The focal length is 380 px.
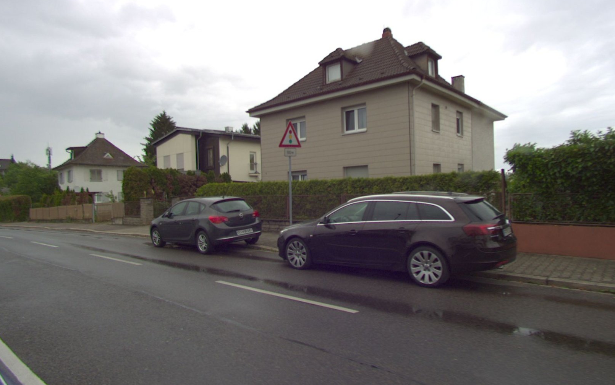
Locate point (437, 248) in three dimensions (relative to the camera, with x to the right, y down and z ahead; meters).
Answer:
(2.05, 0.86, 6.00)

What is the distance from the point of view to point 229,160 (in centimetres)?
3450

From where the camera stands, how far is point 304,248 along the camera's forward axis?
7768 mm

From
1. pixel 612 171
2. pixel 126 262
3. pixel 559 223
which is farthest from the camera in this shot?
pixel 126 262

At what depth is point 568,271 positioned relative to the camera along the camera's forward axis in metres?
6.65

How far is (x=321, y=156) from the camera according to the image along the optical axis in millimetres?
19630

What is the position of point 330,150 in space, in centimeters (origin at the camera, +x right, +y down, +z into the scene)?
(119, -207, 1922)

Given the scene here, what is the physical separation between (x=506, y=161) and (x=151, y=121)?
77.7 metres

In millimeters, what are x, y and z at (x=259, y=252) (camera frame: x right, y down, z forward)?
(-1289, 1572, 10356)

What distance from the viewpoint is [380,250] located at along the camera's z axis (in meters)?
6.63

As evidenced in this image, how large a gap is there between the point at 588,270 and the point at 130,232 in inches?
668

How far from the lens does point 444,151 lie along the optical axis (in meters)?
19.2

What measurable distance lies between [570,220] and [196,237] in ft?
29.1

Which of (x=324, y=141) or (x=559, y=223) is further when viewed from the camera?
(x=324, y=141)

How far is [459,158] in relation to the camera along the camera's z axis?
822 inches

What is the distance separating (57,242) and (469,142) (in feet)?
68.8

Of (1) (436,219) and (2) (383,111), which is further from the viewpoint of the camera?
(2) (383,111)

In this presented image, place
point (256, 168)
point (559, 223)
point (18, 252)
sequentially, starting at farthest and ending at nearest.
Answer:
point (256, 168) → point (18, 252) → point (559, 223)

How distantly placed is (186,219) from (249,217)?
1.81 m

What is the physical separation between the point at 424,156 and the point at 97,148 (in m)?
44.4

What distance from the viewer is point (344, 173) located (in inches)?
742

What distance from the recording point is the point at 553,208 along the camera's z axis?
8.21 meters
